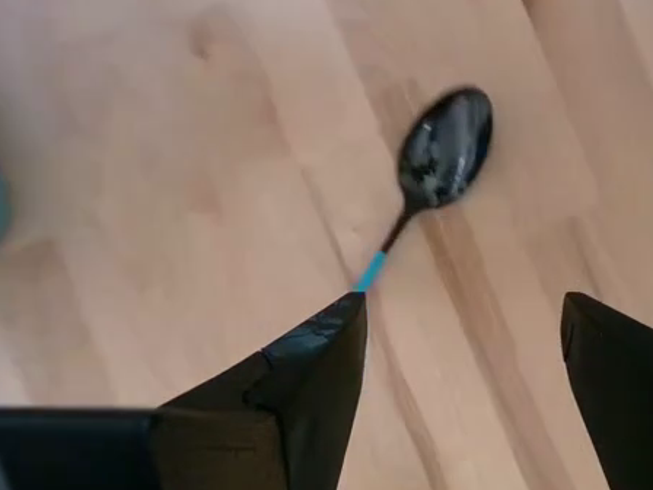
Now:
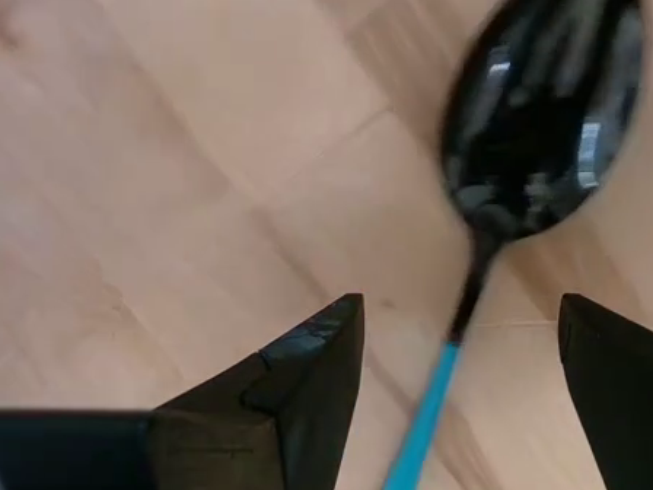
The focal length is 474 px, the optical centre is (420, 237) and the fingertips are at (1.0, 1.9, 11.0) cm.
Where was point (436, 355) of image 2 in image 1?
[372, 256]
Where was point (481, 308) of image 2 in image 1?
[401, 239]
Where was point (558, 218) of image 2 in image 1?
[446, 201]
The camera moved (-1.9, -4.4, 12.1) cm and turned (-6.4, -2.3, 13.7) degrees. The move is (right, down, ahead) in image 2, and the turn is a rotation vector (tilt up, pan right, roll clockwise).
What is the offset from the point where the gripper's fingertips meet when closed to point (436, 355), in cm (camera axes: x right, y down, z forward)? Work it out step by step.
In image 1: (372, 256)
Lens distortion: small
Without the rotation = (372, 256) rotated by (6.4, 2.3, -13.7) degrees = (391, 212)
Disparity in y = 212 − 355 = -143 px
Pixels from centre = 212 − 237 = -25 px
Depth = (focal length × move down − pixels from centre × move ahead) / disparity = (474 × (-4.4) − (-25) × 12.1) / (-143) = (-2085.6 − (-302.5)) / (-143) = -1783.1 / (-143) = 12.5 cm
Right of the camera = (x − centre x) × depth / focal length = (436 − 420) × 12.5 / 474 = 0.4 cm
Down from the camera = (y − centre y) × depth / focal length = (355 − 237) × 12.5 / 474 = 3.1 cm
From the fingertips = (right, down, depth) − fingertips = (0.4, 3.1, 12.5) − (1.0, 1.9, 11.0) = (-0.6, 1.2, 1.5) cm
Between the fingers? maybe
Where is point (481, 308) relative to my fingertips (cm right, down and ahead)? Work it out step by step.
In image 1: (401, 239)
Lens distortion: small
Without the rotation = (401, 239) rotated by (6.4, 2.3, -13.7) degrees = (415, 189)
Disparity in y = 189 − 308 = -119 px
Pixels from centre = 189 − 237 = -48 px
Depth = (focal length × move down − pixels from centre × move ahead) / disparity = (474 × (-4.4) − (-48) × 12.1) / (-119) = (-2085.6 − (-580.8)) / (-119) = -1504.8 / (-119) = 12.6 cm
Right of the camera = (x − centre x) × depth / focal length = (481 − 420) × 12.6 / 474 = 1.6 cm
Down from the camera = (y − centre y) × depth / focal length = (308 − 237) × 12.6 / 474 = 1.9 cm
From the fingertips = (right, down, depth) − fingertips = (1.6, 1.9, 12.6) − (1.0, 1.9, 11.0) = (0.6, 0.0, 1.6) cm
Between the fingers? no
